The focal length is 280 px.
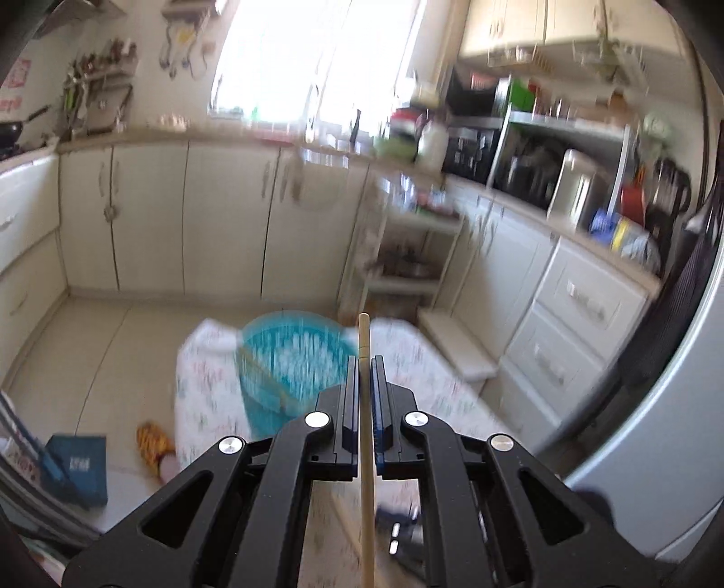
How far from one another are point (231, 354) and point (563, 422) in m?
0.87

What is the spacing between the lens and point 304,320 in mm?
321

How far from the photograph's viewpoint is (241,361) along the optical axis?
0.24 metres

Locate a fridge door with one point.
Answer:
[670,430]

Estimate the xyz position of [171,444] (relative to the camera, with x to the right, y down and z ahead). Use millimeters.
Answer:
(-487, 390, 516)

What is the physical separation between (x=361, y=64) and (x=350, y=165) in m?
0.91

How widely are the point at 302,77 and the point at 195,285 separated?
1278 millimetres

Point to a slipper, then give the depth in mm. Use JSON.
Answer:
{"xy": [154, 441], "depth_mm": 491}

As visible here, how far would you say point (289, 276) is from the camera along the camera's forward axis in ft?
3.98

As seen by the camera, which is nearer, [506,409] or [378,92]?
[506,409]

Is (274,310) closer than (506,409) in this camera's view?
No

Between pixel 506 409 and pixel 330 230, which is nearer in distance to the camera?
pixel 506 409

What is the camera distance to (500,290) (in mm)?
895

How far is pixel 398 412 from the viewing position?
0.09 metres

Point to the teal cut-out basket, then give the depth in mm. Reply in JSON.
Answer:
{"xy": [290, 362], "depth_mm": 322}

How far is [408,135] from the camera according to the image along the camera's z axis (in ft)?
4.00

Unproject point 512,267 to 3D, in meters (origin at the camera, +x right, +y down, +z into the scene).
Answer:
(0.516, -0.091, 0.841)

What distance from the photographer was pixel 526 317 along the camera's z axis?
2.564 feet

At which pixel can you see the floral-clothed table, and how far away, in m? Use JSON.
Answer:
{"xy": [204, 385], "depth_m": 0.357}

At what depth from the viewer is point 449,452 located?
2.40 inches

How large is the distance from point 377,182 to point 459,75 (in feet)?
3.47

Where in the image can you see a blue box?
[79,471]
